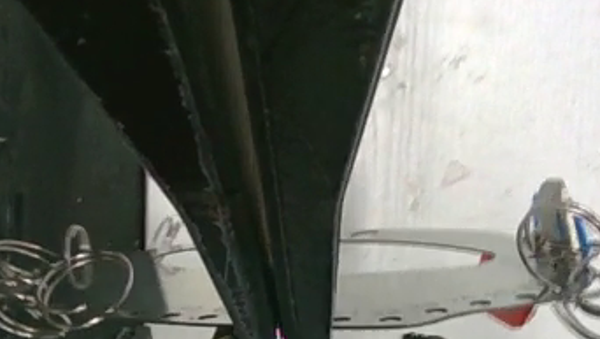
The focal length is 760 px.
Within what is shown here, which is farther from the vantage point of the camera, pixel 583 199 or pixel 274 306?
pixel 583 199

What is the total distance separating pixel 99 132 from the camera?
0.35 m

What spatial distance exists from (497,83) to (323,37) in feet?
1.00

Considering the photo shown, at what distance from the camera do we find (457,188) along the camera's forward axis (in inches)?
14.63

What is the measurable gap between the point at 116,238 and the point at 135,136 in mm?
271

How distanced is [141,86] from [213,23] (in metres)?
0.01

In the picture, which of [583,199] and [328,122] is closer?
[328,122]

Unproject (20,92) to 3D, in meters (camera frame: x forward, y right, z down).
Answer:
(0.348, -0.126, -0.034)

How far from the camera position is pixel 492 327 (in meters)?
0.37

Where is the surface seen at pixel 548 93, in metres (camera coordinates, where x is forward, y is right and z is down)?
(0.376, 0.120, -0.036)

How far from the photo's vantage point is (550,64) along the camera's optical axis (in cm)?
37.6

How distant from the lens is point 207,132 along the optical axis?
0.304ft

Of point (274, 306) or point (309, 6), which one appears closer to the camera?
point (309, 6)

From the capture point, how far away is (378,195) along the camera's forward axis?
1.207 ft

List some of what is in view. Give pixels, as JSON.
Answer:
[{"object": "blue key", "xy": [583, 234]}, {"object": "keyring", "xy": [411, 290]}]

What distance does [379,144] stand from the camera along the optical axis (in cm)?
36.8

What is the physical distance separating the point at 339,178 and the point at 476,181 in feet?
0.94

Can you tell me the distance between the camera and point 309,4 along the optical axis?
0.08 metres
